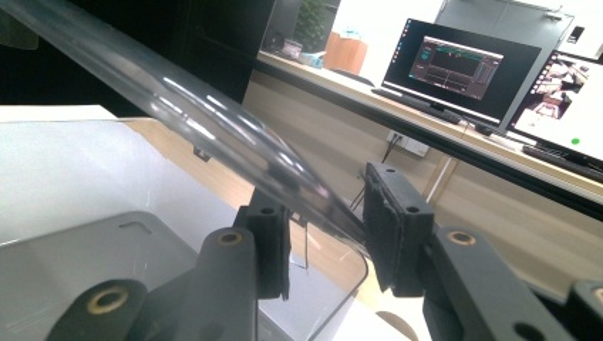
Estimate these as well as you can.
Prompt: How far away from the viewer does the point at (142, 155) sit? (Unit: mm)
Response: The point at (142, 155) sits about 286 mm away.

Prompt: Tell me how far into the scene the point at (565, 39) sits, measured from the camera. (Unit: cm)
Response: Depth: 326.3 cm.

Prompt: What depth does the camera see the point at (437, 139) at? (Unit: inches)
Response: It's roughly 36.1 in from the lens.

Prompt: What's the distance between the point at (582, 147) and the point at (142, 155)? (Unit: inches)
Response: About 63.7 in apart.

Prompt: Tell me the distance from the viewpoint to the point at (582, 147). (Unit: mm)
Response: Its depth is about 1252 mm.

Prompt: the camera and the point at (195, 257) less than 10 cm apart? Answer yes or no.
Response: No

